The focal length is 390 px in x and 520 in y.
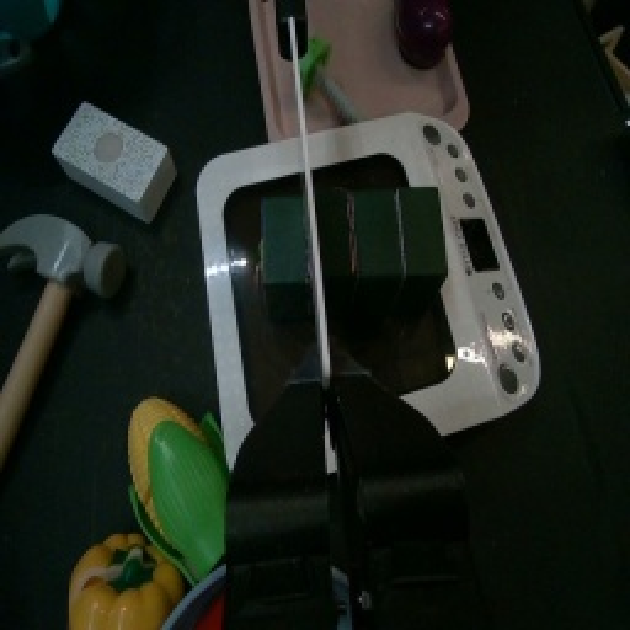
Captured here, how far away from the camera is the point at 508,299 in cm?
20.9

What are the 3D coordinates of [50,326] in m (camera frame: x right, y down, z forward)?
(-0.138, 0.003, 0.197)

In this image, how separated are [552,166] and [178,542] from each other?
275mm

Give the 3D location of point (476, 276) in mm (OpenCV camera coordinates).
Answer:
(85, -17, 207)

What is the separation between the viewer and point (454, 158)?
0.23 m

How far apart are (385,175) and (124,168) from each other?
0.15m

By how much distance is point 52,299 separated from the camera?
0.649 ft

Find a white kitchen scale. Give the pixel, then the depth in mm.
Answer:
[235, 198], 205 mm

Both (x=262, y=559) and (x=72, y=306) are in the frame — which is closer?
(x=262, y=559)

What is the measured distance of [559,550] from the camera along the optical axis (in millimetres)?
200

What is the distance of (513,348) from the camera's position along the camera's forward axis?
7.95 inches

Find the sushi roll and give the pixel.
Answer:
(345, 247)

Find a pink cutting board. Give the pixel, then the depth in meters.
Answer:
(370, 87), 0.258 meters

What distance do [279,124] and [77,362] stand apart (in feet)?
0.51

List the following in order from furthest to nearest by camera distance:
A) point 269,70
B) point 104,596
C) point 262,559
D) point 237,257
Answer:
point 269,70 > point 237,257 > point 104,596 > point 262,559

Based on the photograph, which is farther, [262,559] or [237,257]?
[237,257]

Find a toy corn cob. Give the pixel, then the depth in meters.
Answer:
[185, 481], 0.164 meters

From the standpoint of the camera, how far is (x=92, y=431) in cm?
19.9

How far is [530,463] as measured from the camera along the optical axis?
0.686 feet

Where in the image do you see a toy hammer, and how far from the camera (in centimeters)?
(62, 259), 19.7 centimeters

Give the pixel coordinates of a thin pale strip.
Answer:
[306, 153]

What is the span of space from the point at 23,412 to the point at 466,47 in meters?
0.32

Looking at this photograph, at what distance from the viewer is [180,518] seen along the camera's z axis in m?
0.16
